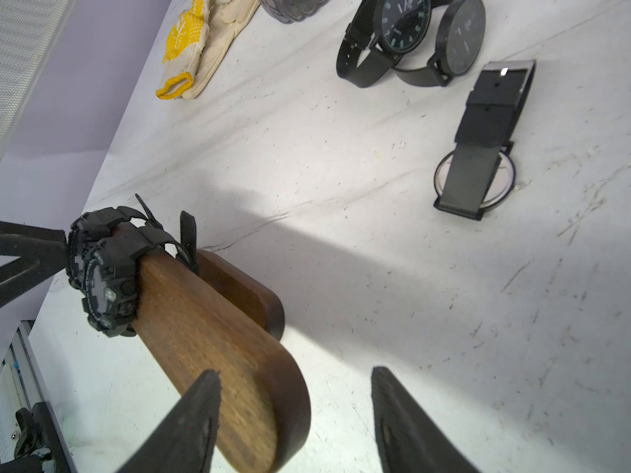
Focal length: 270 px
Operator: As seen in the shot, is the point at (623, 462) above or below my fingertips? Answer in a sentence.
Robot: The point at (623, 462) appears below the fingertips in the shot.
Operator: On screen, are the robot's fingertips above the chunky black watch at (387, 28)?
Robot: No.
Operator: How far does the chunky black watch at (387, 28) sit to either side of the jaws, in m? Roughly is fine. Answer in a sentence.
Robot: Measured sideways from the fingers, the position of the chunky black watch at (387, 28) is 0.06 metres right.
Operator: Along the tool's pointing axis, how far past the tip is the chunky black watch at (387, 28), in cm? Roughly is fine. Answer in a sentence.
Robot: The approach depth from the fingertips to the chunky black watch at (387, 28) is about 15 centimetres.
